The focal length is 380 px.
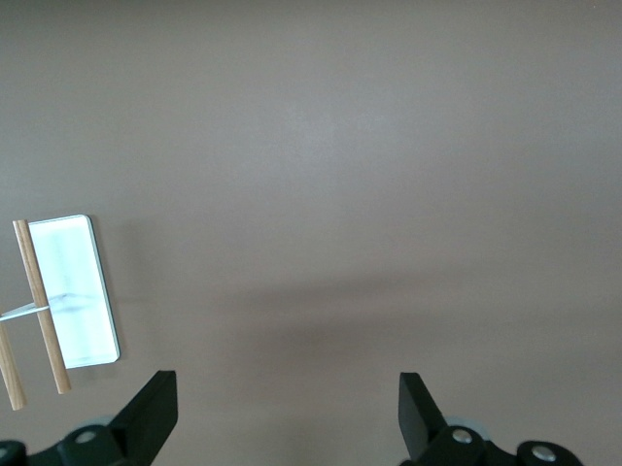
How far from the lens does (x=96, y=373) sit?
0.607 metres

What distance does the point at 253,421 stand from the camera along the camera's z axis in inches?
23.79

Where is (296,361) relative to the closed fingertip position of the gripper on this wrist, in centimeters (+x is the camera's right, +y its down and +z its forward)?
(-1.7, 13.3, 42.5)

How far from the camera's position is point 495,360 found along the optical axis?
0.574 metres

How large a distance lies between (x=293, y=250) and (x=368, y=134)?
204 mm

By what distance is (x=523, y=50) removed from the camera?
521 millimetres

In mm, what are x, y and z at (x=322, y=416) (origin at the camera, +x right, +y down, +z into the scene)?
(13, 287, 598)

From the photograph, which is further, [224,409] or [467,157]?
[224,409]

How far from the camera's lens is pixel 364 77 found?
0.535 meters

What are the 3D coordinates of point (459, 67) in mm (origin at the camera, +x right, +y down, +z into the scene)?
(205, -240, 527)

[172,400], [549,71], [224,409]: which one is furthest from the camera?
[224,409]

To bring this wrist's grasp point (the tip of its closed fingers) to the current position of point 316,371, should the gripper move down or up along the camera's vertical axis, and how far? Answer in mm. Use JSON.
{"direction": "down", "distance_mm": 148}

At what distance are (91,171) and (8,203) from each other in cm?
14.6

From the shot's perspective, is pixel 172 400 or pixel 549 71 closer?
pixel 172 400

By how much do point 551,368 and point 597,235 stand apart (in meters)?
0.212

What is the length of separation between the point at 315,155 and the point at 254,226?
0.456ft

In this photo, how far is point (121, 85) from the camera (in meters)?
0.552

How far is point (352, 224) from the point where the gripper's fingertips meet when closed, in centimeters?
41.0

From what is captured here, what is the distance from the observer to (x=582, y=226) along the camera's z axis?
0.545m

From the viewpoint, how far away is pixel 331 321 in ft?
1.899

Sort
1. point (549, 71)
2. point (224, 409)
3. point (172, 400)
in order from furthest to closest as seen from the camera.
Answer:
point (224, 409) → point (549, 71) → point (172, 400)

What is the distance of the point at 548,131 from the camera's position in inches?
20.94

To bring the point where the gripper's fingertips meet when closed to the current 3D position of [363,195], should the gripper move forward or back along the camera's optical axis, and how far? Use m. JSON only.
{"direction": "forward", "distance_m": 0.390}

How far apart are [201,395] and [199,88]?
0.476 m

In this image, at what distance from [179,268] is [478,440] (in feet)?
1.773

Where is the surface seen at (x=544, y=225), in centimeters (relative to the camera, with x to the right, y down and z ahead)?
(33.8, -1.7, 54.7)

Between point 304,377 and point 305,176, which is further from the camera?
point 304,377
